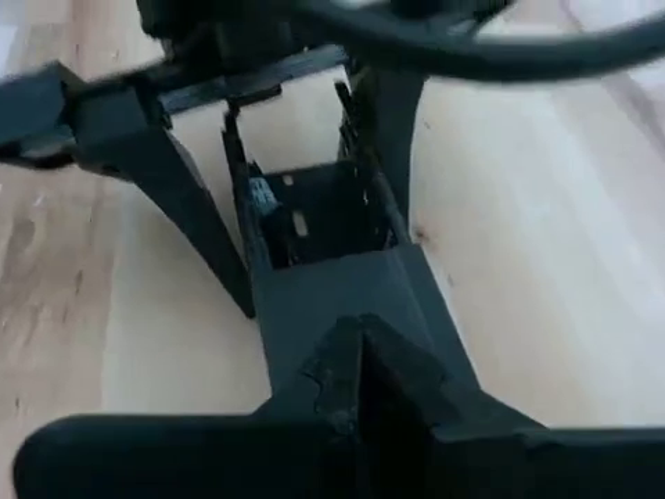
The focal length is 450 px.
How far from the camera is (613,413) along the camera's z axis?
0.525 ft

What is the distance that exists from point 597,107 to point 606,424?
17.1 cm

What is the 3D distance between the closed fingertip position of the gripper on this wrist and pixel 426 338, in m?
0.022

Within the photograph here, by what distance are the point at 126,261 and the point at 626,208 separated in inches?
8.82

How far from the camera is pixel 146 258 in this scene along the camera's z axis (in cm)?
18.1

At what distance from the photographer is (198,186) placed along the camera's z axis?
0.147m

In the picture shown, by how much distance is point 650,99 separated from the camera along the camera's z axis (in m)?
0.253

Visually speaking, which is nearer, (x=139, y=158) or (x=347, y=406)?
(x=347, y=406)

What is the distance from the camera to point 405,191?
17.3 centimetres

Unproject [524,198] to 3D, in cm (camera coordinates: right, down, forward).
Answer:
(8.9, -2.3, 21.1)

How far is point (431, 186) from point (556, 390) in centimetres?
9.8

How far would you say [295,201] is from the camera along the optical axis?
0.523 ft

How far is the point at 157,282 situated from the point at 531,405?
0.147 meters

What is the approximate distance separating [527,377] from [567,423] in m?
0.019

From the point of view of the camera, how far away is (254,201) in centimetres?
15.4

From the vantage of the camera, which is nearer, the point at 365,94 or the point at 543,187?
the point at 365,94

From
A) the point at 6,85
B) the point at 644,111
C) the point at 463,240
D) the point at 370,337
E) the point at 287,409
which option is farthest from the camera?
the point at 644,111

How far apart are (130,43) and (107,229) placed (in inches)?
5.13

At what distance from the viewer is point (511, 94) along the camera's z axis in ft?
0.815

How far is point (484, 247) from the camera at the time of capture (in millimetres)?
194

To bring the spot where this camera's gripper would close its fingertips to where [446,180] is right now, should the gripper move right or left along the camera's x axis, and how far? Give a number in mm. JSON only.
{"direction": "right", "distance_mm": 47}

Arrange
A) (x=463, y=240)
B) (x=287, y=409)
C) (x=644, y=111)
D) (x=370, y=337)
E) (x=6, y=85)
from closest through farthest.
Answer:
(x=287, y=409)
(x=370, y=337)
(x=6, y=85)
(x=463, y=240)
(x=644, y=111)

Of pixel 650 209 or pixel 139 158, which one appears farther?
pixel 650 209

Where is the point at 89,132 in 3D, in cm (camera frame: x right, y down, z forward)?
(-7.6, -3.6, 13.6)

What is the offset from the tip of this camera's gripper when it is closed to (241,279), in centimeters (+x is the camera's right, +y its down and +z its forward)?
(-3.9, -0.8, 5.1)

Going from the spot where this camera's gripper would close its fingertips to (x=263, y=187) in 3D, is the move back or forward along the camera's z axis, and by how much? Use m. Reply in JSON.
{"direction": "forward", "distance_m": 0.051}

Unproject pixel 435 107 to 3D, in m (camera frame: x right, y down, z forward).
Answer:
(0.054, -0.075, 0.239)
